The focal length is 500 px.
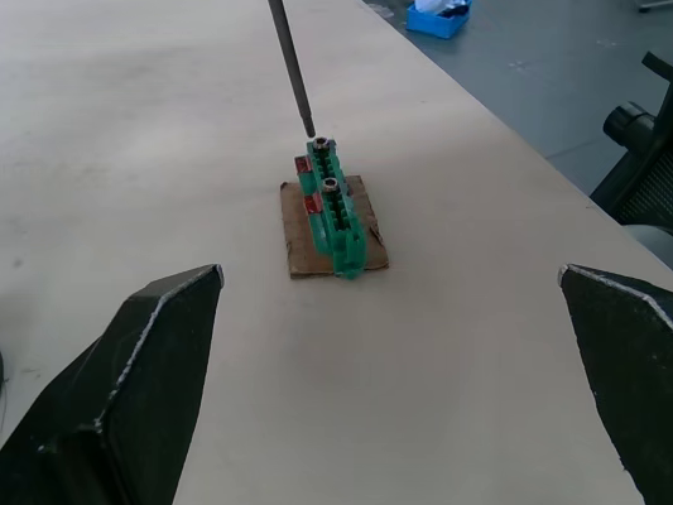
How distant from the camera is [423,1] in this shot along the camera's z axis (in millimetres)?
1617

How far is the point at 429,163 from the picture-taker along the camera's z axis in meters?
0.177

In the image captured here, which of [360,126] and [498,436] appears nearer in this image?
[498,436]

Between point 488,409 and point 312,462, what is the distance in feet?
0.138

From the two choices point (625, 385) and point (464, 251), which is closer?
point (625, 385)

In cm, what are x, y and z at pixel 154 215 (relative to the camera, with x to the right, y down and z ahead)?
(-5.8, -1.2, 16.1)

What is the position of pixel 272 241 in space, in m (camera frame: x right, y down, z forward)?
(-0.020, -0.003, 0.152)

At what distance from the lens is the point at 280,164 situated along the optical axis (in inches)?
7.00

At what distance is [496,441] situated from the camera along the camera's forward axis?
4.30 inches

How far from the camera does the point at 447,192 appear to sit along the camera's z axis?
0.547 feet

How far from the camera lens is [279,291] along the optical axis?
5.47 inches

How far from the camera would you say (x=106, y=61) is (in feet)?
0.759

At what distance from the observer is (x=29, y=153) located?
0.184 meters

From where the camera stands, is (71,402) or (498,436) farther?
(498,436)

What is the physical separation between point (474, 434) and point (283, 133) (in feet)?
0.422

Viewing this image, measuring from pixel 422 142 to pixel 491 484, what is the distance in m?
0.123

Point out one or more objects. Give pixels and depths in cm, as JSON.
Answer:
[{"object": "small green screw holder", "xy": [332, 207], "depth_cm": 14.0}]
